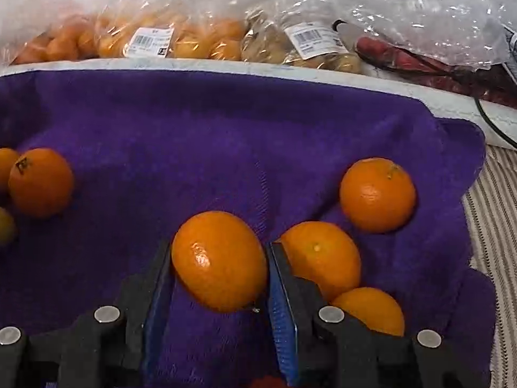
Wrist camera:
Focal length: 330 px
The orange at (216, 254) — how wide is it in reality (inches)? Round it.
1 inch
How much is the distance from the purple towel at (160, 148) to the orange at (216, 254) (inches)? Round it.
5 inches
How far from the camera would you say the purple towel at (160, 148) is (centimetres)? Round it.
22 centimetres
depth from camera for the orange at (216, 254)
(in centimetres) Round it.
10 centimetres
